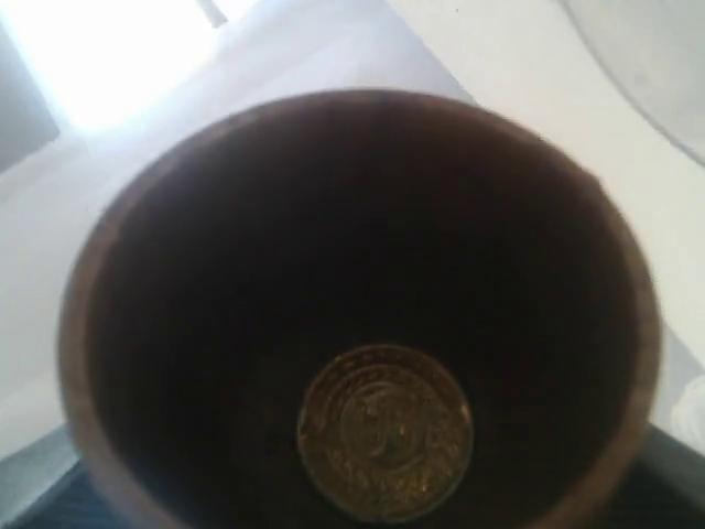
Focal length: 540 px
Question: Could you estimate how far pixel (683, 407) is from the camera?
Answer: about 49.8 centimeters

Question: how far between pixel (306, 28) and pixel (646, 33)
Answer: about 47.8 centimeters

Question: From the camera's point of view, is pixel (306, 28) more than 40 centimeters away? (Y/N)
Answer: Y

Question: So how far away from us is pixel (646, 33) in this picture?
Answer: about 29.5 centimeters

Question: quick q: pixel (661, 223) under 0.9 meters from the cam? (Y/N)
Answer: Y

